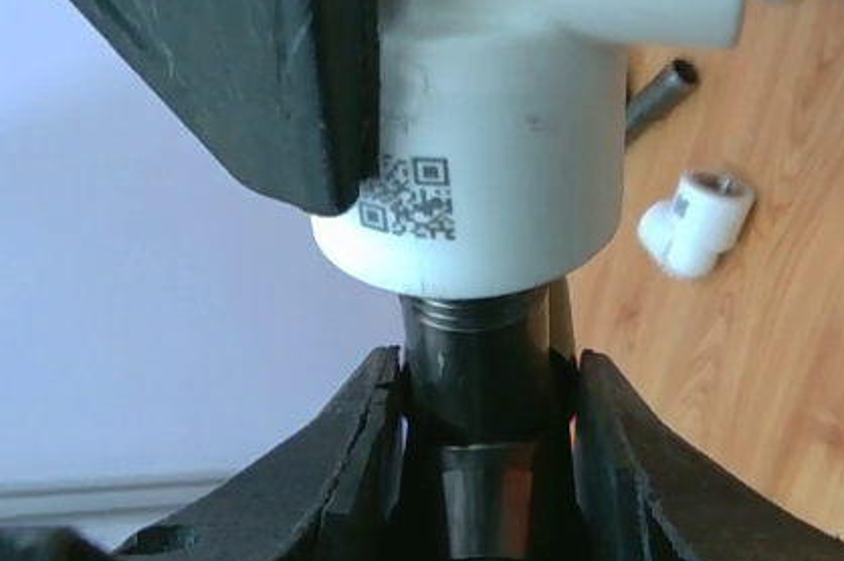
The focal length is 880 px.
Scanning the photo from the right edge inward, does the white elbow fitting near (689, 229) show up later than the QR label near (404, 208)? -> no
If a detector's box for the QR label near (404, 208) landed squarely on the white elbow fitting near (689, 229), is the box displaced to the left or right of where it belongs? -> right
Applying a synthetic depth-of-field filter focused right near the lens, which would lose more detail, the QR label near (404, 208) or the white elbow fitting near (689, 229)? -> the white elbow fitting
